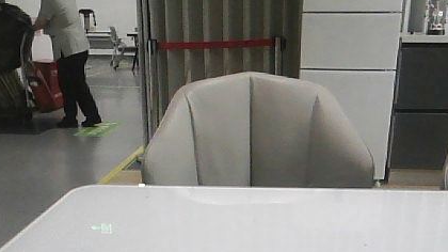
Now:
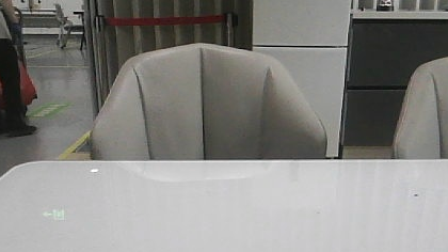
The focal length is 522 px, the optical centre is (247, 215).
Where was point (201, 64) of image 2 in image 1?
[250, 92]
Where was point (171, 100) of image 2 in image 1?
[220, 126]
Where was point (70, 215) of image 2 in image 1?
[122, 239]
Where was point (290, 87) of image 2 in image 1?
[338, 114]
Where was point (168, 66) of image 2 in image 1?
[218, 93]
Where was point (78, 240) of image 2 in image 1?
out of view
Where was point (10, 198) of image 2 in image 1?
[66, 220]
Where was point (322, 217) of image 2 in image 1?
[368, 250]
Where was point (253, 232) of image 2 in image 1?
out of view
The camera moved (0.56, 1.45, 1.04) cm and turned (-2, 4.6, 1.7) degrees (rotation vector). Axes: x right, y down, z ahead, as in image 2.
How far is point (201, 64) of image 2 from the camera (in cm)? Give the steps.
Same point in image 1: (250, 92)
Lens distortion: small
Without the rotation = (250, 92) rotated by (2, -4.6, -1.7) degrees = (204, 73)
Parallax in y = 73 - 64 = 9 px, too small to triangulate
Depth by eye ≈ 116.0 cm
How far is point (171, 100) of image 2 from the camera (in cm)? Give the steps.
Same point in image 1: (220, 126)
Lens distortion: small
Without the rotation = (220, 126) rotated by (2, -4.6, -1.7) degrees = (174, 108)
Parallax in y = 108 - 100 = 8 px, too small to triangulate
Depth by eye ≈ 113.2 cm
